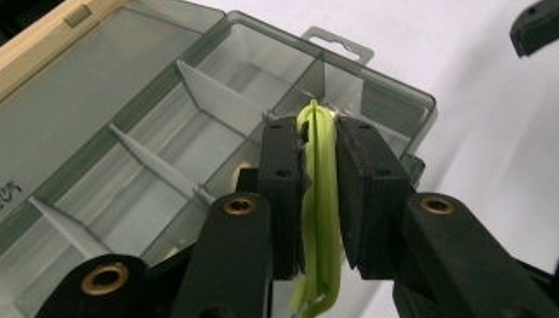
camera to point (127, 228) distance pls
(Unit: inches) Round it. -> Approximately 8 inches.
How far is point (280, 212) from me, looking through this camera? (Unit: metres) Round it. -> Approximately 0.08 metres.
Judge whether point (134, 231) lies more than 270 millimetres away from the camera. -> No.
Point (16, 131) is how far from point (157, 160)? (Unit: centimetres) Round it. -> Approximately 14 centimetres.
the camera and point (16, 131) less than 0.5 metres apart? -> Yes.
